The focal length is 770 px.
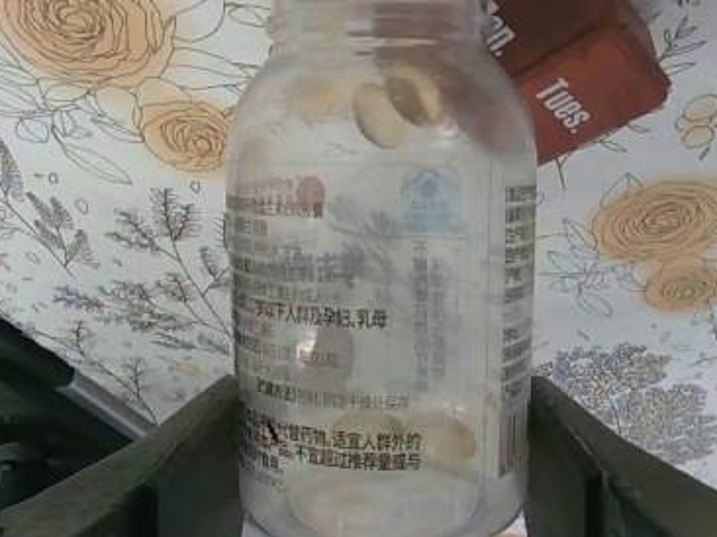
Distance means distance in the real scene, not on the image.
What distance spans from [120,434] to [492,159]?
1.019ft

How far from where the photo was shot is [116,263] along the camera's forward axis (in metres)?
0.259

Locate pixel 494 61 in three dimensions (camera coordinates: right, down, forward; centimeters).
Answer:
(2.1, -3.2, 11.9)

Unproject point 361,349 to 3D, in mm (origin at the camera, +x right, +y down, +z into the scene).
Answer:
(0, 12, 109)

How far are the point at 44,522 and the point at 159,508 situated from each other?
14 mm

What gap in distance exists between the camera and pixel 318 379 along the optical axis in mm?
111

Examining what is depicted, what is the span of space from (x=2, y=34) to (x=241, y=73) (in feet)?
0.181

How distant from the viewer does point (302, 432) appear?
0.372 ft

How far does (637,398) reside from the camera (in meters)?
0.339

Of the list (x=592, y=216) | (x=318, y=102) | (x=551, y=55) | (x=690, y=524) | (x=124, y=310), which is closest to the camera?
(x=690, y=524)

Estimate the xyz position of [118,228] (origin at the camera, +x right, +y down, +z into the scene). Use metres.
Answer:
(-0.075, -0.012, 0.242)

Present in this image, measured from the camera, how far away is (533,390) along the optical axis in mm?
127

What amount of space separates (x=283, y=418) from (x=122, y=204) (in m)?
0.138

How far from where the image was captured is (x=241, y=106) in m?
0.118

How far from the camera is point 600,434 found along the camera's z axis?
104 mm

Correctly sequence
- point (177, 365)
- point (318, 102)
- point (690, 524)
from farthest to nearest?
point (177, 365) > point (318, 102) > point (690, 524)

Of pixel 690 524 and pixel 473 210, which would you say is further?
pixel 473 210

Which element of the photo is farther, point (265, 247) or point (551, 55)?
point (551, 55)

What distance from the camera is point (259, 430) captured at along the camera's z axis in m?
0.119

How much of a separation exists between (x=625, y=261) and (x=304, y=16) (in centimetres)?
17.3

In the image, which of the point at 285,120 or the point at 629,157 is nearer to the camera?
the point at 285,120

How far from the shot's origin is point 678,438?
376 millimetres

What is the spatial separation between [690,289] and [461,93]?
18.8cm
